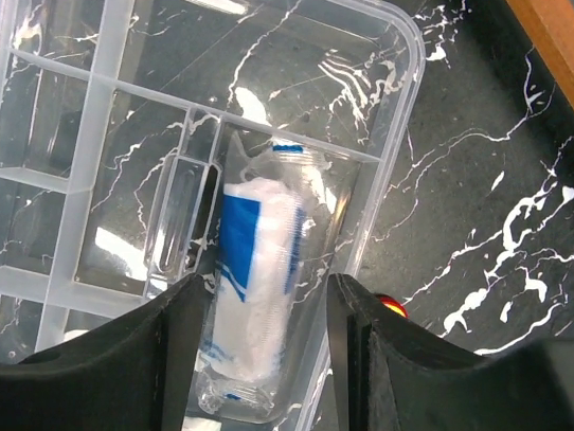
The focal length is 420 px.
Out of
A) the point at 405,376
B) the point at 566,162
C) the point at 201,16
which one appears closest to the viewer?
the point at 405,376

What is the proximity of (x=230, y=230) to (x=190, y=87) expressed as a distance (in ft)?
0.21

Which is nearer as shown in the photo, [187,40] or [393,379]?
[393,379]

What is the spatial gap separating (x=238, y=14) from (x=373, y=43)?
2.36 inches

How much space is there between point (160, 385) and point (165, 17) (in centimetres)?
15.1

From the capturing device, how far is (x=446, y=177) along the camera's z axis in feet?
0.66

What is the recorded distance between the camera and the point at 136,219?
18.8 centimetres

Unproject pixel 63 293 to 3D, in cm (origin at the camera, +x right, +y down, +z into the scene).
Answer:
(-10.0, 3.5, 18.4)

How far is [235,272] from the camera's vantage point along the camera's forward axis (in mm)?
166

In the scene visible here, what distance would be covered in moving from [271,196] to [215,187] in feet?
0.12

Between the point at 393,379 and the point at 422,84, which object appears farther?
the point at 422,84

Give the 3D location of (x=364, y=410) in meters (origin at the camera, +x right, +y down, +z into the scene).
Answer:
(0.016, 0.040, 0.083)

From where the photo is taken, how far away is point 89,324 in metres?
0.19

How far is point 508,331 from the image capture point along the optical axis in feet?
0.71

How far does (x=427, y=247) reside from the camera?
8.04 inches

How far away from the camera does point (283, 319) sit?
0.17 m

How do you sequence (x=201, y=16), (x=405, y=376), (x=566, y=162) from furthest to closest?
(x=566, y=162)
(x=201, y=16)
(x=405, y=376)

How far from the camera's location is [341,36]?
0.18 m

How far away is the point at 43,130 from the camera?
0.18 meters

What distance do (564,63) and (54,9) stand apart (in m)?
0.21

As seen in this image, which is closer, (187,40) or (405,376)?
(405,376)

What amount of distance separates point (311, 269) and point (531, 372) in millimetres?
165

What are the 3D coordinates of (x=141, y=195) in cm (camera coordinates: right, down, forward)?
(-6.5, -0.9, 18.6)
